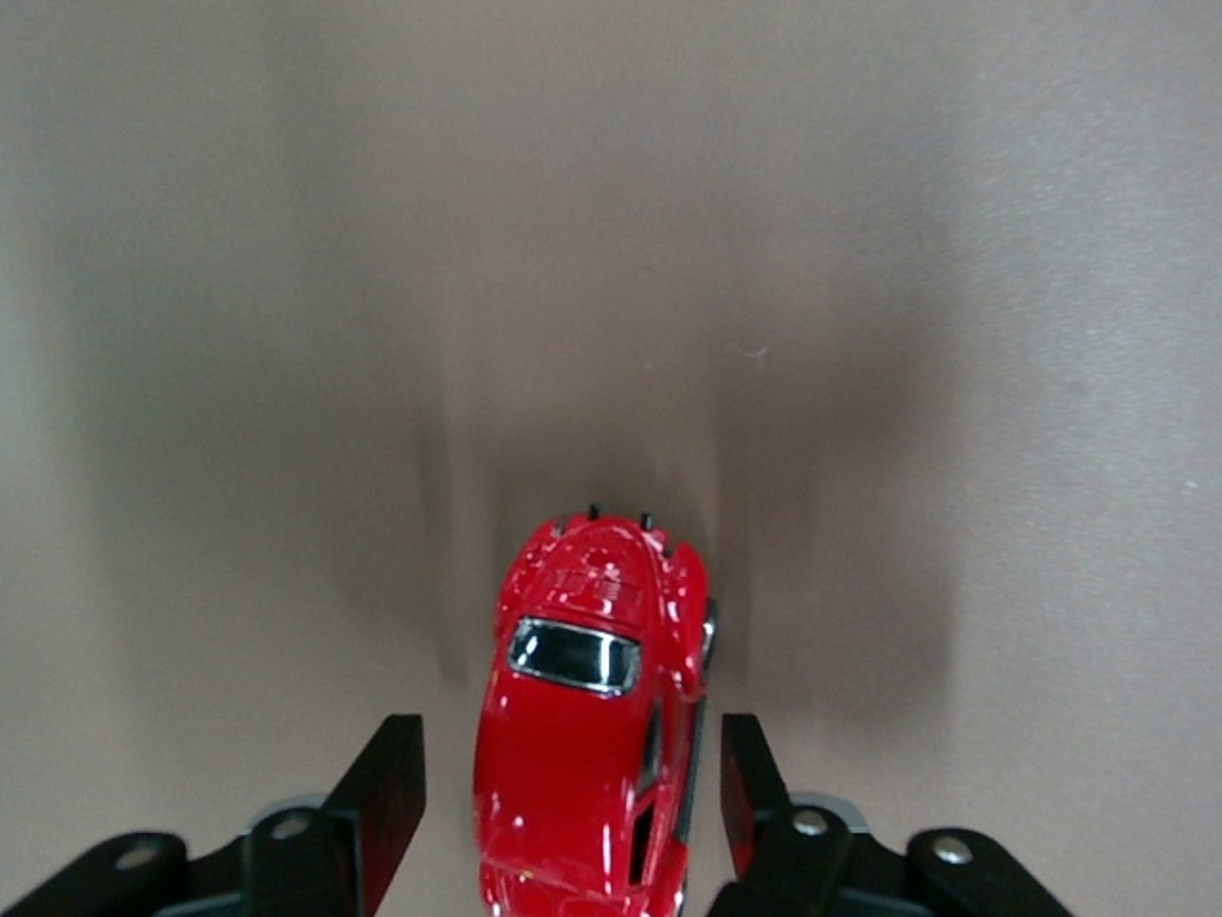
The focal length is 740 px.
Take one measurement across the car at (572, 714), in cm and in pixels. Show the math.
True size ≈ 4.3 cm
Opposite edges: (483, 704), (699, 730)
Size in the image = √((699 - 483)² + (730 - 704)²) = 218 px
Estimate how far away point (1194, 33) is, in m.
0.116
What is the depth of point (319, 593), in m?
0.196
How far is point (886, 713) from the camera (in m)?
0.155
